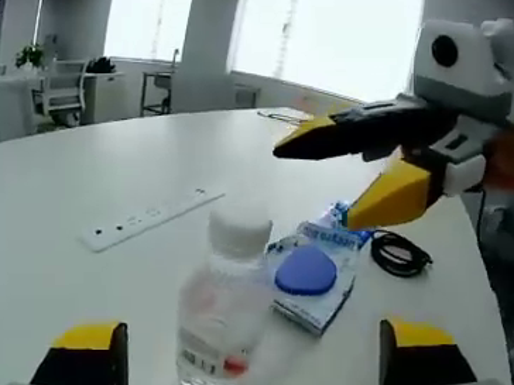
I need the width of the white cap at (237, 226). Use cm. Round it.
3 cm

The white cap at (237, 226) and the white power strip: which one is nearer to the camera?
The white cap

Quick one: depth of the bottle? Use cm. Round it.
15 cm

